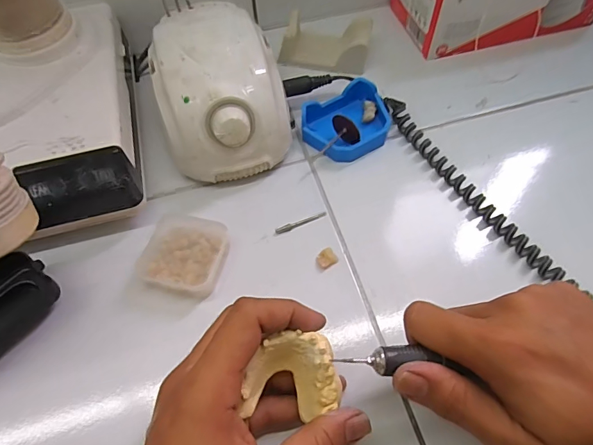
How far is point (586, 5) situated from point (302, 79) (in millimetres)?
312

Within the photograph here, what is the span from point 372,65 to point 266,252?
0.825ft

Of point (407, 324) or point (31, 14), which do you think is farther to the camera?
point (31, 14)

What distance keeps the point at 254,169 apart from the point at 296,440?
207mm

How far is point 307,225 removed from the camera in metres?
0.331

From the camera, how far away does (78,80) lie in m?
0.329

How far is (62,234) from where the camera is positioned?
12.47 inches

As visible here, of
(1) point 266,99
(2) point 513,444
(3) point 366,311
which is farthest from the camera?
(1) point 266,99

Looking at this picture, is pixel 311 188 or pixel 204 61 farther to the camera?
pixel 311 188

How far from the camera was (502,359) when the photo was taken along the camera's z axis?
0.195 meters

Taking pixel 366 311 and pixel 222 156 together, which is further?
pixel 222 156

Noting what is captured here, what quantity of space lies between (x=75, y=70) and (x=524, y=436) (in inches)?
15.18

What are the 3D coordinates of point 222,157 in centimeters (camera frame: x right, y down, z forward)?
(-5.9, -5.2, 32.8)

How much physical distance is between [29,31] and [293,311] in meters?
0.292

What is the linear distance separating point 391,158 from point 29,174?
282 millimetres

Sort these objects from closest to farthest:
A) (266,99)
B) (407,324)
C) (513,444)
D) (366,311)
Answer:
1. (513,444)
2. (407,324)
3. (366,311)
4. (266,99)

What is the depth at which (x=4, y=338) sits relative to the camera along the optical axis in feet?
0.959

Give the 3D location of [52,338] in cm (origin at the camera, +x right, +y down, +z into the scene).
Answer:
(-18.2, 8.6, 31.0)

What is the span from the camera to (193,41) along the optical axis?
1.066 feet

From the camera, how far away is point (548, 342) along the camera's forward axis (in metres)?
0.194

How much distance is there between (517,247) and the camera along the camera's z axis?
30.8cm

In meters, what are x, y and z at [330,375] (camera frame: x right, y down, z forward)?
(0.019, 0.086, 0.232)

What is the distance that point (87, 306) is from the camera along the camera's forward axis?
1.038 feet
